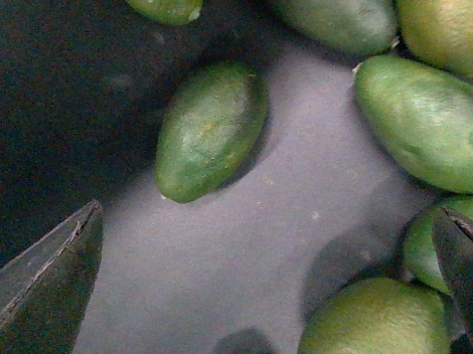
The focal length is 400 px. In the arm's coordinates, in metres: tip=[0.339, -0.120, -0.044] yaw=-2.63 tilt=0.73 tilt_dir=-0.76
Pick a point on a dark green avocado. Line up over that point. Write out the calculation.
Dark green avocado: at (210, 129)
Going straight down, the gripper lands at: (310, 205)
Gap right in the picture: about -0.051 m
Gap up in the picture: about 0.042 m
Picture right, in the arm's axes = (cos(yaw), sin(yaw)) = (cos(-2.63), sin(-2.63)) = (-0.872, -0.490)
Picture up, in the arm's axes = (-sin(yaw), cos(yaw)) = (0.490, -0.872)
Move = gap right * picture right + gap up * picture up = -0.051 * (-0.872, -0.490) + 0.042 * (0.490, -0.872) = (0.065, -0.012) m
New position = tip + move = (0.339, -0.120) + (0.065, -0.012) = (0.404, -0.132) m
Length of the move = sqrt(0.065^2 + (-0.012)^2) = 0.066 m
Lined up already (within 0.02 m)? 0.066 >= 0.02, so no
